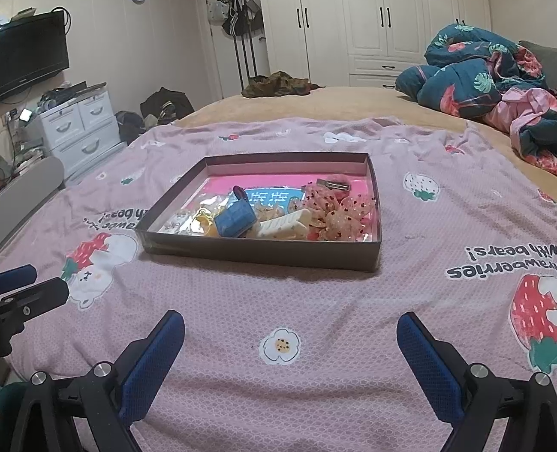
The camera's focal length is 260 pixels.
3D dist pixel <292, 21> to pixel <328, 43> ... 0.437 m
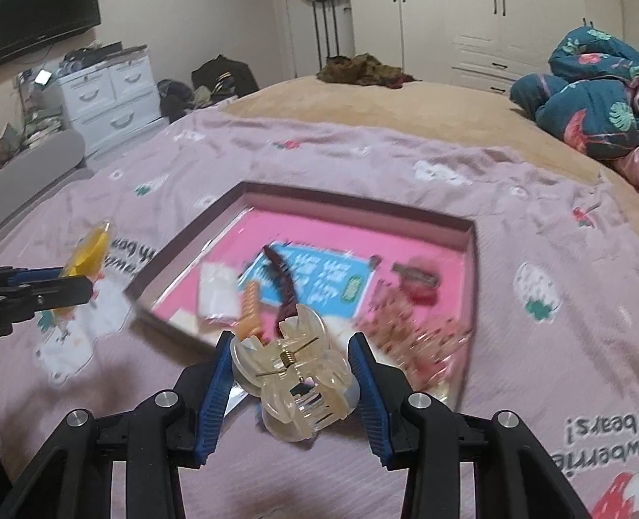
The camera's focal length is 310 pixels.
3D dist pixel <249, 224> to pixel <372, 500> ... 0.335 m
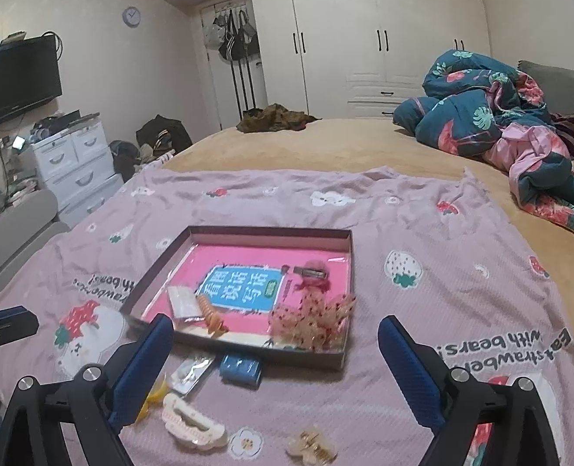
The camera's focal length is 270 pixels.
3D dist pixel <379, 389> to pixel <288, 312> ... 0.141 m
